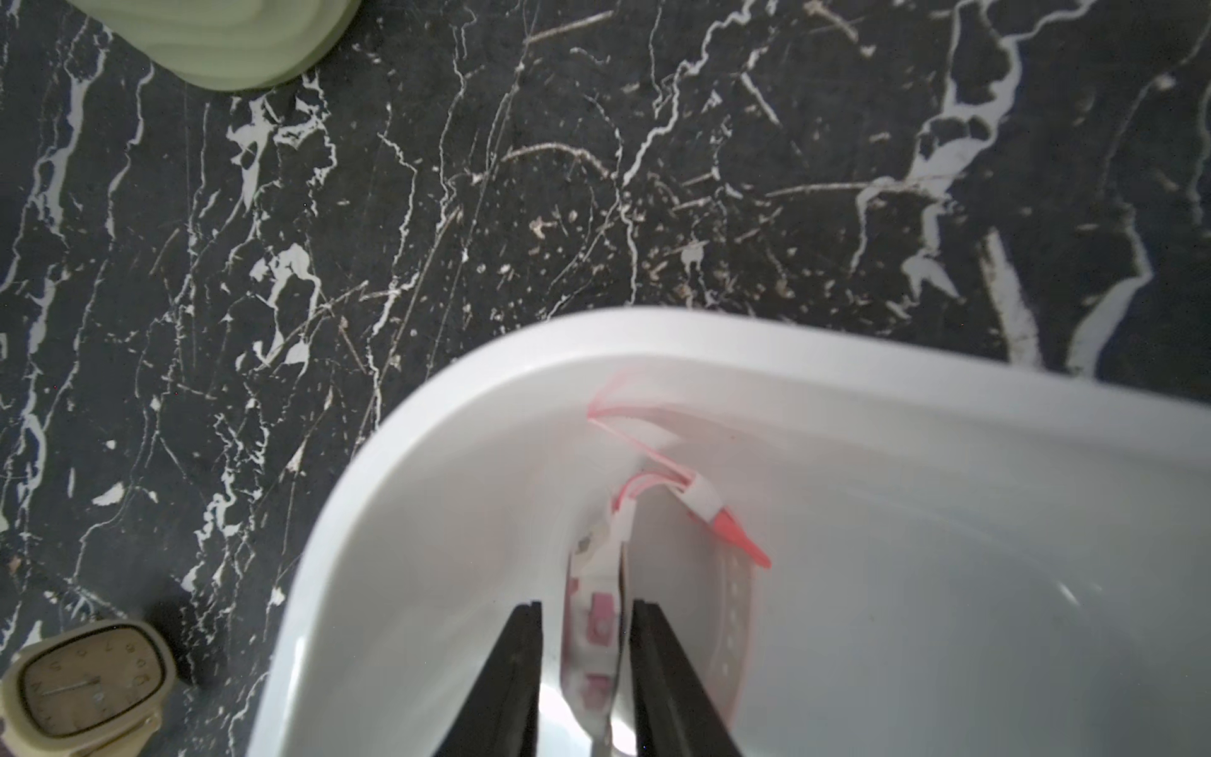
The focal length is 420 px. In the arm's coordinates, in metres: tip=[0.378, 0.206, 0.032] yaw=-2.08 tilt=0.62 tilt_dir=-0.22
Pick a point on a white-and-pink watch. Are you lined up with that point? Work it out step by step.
White-and-pink watch: at (595, 623)
Spot straight below the gripper: (612, 627)
Error right in the image ~ -0.001 m
Error up in the image ~ 0.006 m
Image right, in the arm's axes = (cos(yaw), sin(yaw)) = (cos(-2.08), sin(-2.08)) = (-0.487, -0.873)
Image up, in the arm's axes = (-sin(yaw), cos(yaw)) = (0.873, -0.487)
Move = error right * image right + error up * image up = -0.001 * (-0.487, -0.873) + 0.006 * (0.873, -0.487) = (0.006, -0.002) m
New position = tip + move = (0.378, 0.206) + (0.006, -0.002) = (0.384, 0.204) m
Length of the move = sqrt(0.006**2 + (-0.002)**2) = 0.006 m
Lined up (within 0.02 m)? 0.006 < 0.02, so yes
